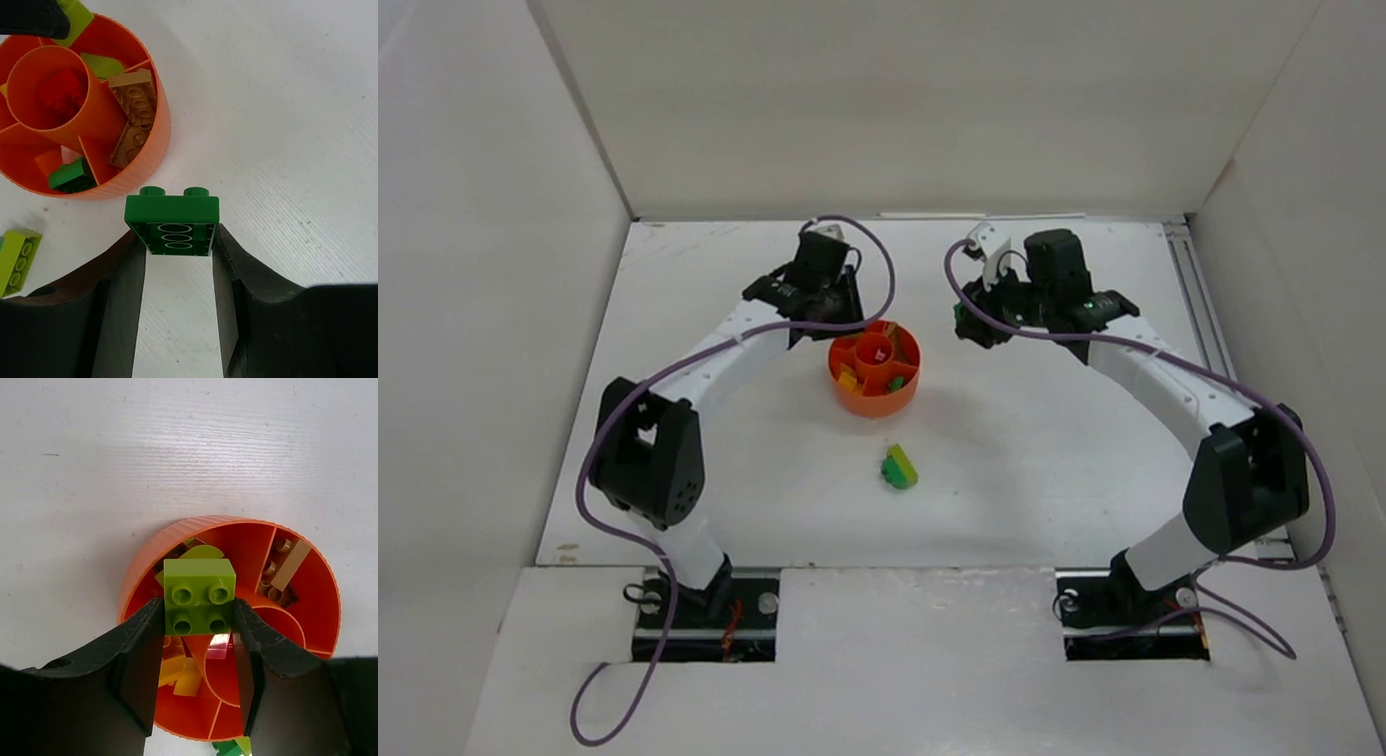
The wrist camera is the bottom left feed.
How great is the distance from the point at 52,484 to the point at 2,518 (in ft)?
0.141

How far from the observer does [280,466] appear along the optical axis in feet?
0.890

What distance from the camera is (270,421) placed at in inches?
10.25

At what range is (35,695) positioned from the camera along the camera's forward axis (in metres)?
0.047

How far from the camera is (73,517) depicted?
24.3 centimetres

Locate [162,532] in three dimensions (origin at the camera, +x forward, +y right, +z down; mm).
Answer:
(226, -19, -25)

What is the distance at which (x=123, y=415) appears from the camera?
0.771 feet

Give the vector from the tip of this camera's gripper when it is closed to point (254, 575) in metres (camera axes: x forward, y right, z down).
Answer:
(0.037, 0.036, -0.013)

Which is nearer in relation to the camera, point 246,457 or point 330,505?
point 246,457

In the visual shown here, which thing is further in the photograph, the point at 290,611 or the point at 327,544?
the point at 327,544

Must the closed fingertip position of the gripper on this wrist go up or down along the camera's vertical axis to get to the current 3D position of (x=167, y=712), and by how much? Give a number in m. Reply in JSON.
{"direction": "down", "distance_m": 0.079}

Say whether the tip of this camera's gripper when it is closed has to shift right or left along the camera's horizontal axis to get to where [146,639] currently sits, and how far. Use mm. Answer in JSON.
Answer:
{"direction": "left", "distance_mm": 19}

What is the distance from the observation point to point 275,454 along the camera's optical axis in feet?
0.878

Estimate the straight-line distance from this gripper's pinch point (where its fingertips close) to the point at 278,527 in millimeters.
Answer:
70

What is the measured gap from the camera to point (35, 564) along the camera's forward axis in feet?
0.801

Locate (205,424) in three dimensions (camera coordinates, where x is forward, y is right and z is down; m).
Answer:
(0.249, 0.013, -0.115)

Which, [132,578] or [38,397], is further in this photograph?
[38,397]

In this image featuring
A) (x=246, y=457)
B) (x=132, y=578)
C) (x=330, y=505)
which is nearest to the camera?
(x=132, y=578)

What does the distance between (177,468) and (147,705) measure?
0.631ft

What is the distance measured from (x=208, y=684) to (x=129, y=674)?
0.090 meters

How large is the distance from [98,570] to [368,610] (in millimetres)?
289

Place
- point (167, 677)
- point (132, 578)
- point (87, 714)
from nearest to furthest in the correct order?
point (87, 714) < point (132, 578) < point (167, 677)

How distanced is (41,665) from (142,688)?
0.198 metres

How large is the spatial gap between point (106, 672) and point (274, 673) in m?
0.036

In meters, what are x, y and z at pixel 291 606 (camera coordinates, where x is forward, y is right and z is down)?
(0.244, 0.083, 0.032)

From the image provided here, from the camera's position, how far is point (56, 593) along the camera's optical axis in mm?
252

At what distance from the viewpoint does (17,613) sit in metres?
0.249
